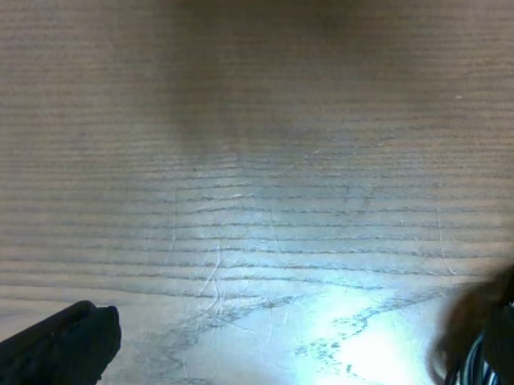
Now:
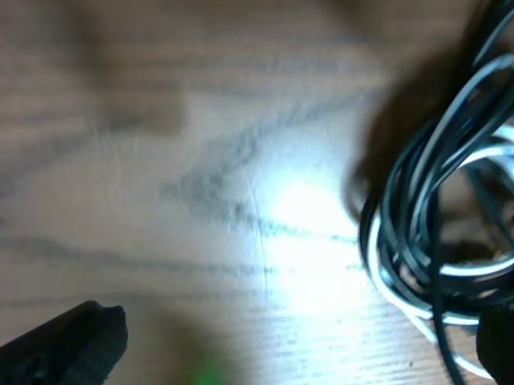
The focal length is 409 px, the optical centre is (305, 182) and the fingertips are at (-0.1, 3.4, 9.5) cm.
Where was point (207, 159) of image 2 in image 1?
[331, 331]
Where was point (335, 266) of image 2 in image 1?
out of view
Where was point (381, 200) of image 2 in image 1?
[462, 374]
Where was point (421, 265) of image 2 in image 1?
out of view
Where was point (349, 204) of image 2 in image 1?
[431, 371]
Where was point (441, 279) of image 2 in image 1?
out of view
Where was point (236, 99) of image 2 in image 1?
[356, 290]
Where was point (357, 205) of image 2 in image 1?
[439, 372]
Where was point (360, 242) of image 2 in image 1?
out of view
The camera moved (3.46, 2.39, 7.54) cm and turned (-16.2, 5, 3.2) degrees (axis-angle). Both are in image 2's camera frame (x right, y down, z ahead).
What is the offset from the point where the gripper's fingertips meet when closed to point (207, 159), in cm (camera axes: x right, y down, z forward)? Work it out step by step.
In image 1: (331, 331)
Lens distortion: small
Corrected for the turn = (331, 331) rotated by (16.2, -5, -3.2) degrees = (299, 209)
Shift in x = 299 - 207 = 92 px
Pixels from centre = 299 - 305 = -6 px
Depth = (focal length * move right - pixels from centre * move ahead) / shift = (409 * 3.46 - (-6) * 7.54) / 92 = (1415.14 - (-45.24)) / 92 = 1460.38 / 92 = 15.9 cm
Right of the camera = (x - centre x) * depth / focal length = (207 - 305) * 15.9 / 409 = -3.8 cm
Down from the camera = (y - centre y) * depth / focal length = (159 - 182) * 15.9 / 409 = -0.9 cm
From the fingertips = (right, down, depth) - fingertips = (-3.8, -0.9, 15.9) - (-0.1, 3.4, 9.5) = (-3.7, -4.3, 6.4) cm
Would the fingertips close on that exact spot? no
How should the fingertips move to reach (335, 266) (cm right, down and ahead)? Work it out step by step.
In image 1: out of view, so can't triangulate
Depth by eye ≈ 18.9 cm
Right of the camera = (x - centre x) * depth / focal length = (335 - 305) * 18.9 / 409 = 1.4 cm
Down from the camera = (y - centre y) * depth / focal length = (266 - 182) * 18.9 / 409 = 3.9 cm
From the fingertips = (right, down, depth) - fingertips = (1.4, 3.9, 18.9) - (-0.1, 3.4, 9.5) = (1.5, 0.5, 9.4) cm
Would the fingertips close on that exact spot? no
